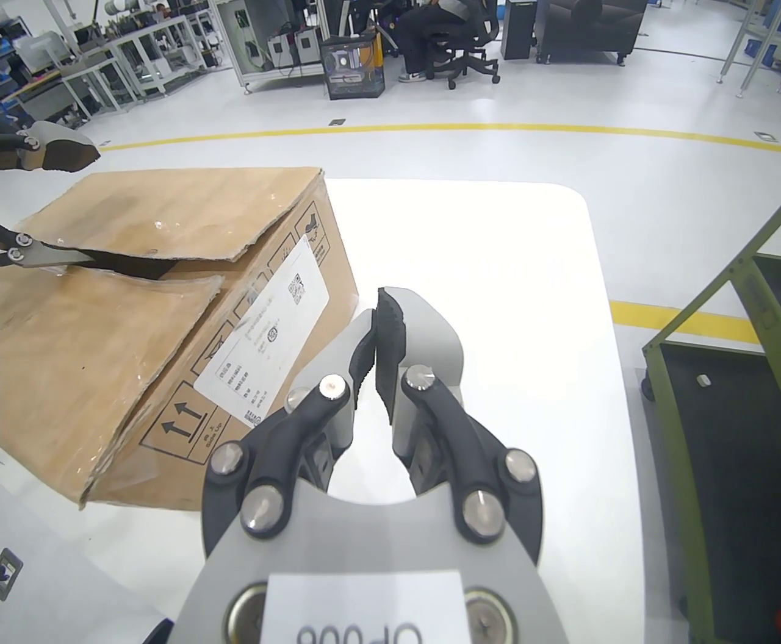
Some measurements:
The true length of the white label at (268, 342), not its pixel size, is 12 cm.
